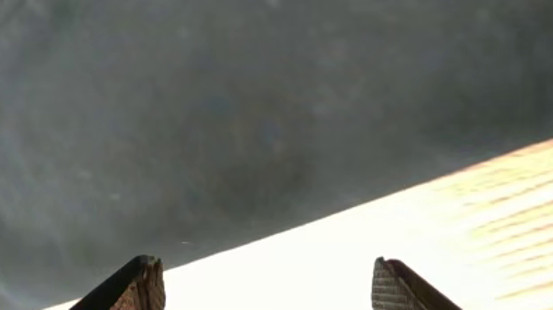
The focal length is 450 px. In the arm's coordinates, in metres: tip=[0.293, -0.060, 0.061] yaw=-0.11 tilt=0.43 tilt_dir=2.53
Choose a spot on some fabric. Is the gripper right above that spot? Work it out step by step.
Fabric: pixel (167, 53)
Going straight down, the gripper lands at: (344, 168)
Gap right in the picture ≈ -0.072 m
Gap up in the picture ≈ 0.037 m
Picture right, in the arm's axes = (cos(yaw), sin(yaw)) = (cos(-0.11), sin(-0.11)) = (0.994, -0.110)
Picture up, in the arm's axes = (-sin(yaw), cos(yaw)) = (0.110, 0.994)
Move = gap right * picture right + gap up * picture up = -0.072 * (0.994, -0.110) + 0.037 * (0.110, 0.994) = (-0.067, 0.045) m
New position = tip + move = (0.293, -0.060) + (-0.067, 0.045) = (0.226, -0.015) m
Length of the move = sqrt((-0.067)^2 + 0.045^2) = 0.081 m
Lined up (within 0.02 m)? 0.081 >= 0.02, so no
